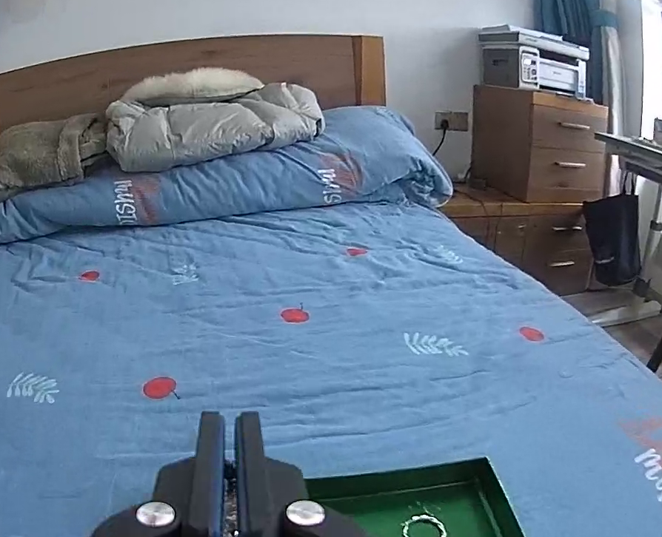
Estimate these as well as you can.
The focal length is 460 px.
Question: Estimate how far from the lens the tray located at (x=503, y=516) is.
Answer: Maybe 0.345 metres.

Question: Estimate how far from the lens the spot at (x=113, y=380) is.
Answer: Maybe 0.521 metres.

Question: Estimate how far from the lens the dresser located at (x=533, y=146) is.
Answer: Maybe 1.545 metres.

